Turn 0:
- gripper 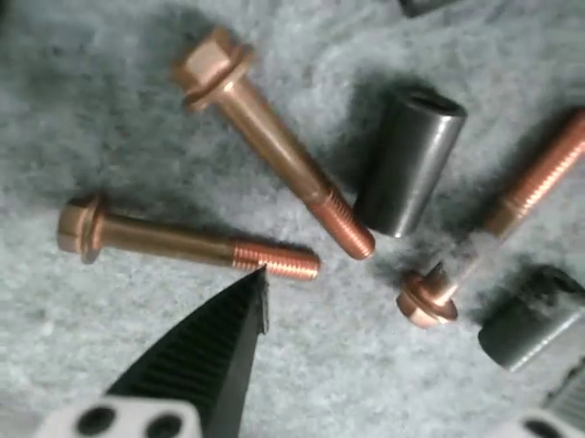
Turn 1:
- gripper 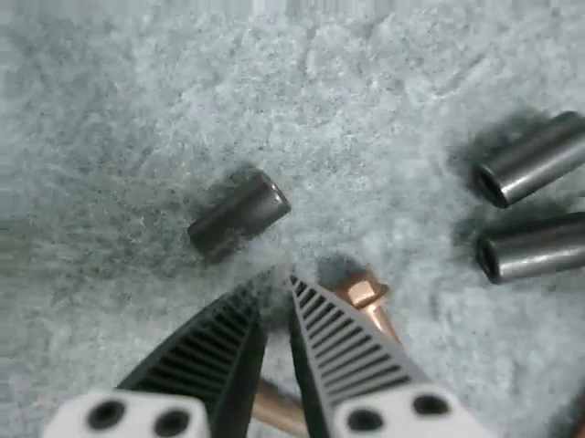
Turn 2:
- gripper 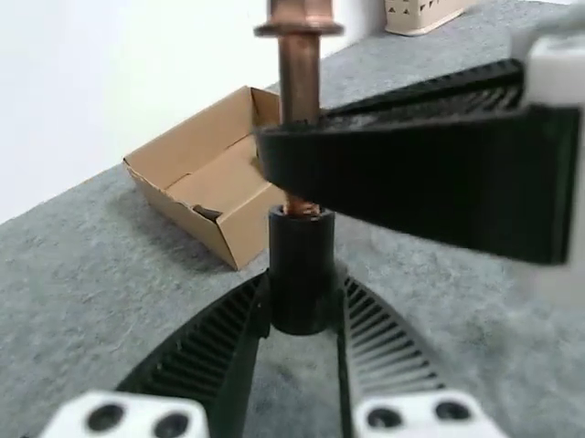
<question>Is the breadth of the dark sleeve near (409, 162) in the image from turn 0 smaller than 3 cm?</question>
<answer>yes</answer>
